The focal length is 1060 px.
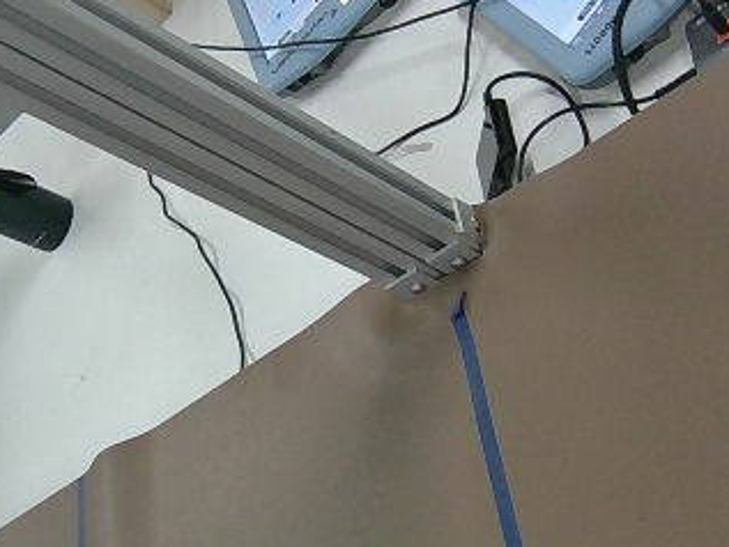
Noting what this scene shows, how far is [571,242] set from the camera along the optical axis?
1.952 feet

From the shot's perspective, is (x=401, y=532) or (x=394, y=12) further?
(x=394, y=12)

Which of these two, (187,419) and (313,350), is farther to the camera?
(187,419)

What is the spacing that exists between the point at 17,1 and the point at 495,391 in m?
0.323

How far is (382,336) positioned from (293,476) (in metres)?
0.111

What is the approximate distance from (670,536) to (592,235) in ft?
0.558

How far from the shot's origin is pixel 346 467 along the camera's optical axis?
661mm

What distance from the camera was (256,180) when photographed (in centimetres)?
55.1

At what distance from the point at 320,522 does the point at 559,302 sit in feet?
0.680

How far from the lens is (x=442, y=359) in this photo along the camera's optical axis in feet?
2.075

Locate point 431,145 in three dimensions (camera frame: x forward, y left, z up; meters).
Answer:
(0.862, -0.054, 0.103)

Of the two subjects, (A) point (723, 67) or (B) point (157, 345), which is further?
(B) point (157, 345)

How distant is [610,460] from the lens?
21.01 inches

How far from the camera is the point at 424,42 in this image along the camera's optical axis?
0.911 metres

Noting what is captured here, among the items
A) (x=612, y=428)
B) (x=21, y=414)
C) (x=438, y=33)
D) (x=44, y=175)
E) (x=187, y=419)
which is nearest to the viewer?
(x=612, y=428)

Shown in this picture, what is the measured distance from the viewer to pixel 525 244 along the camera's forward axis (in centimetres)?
61.8

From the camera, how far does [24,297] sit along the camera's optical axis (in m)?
1.282

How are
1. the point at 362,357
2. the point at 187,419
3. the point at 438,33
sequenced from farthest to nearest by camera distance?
1. the point at 438,33
2. the point at 187,419
3. the point at 362,357

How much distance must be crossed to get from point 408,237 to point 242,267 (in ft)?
1.325

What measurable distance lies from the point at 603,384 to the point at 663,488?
0.211 ft

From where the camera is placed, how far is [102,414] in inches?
42.33

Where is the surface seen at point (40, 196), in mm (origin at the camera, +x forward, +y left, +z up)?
(1230, 376, 89)

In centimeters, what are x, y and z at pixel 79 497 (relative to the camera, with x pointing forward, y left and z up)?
(85.9, 23.3, -18.3)
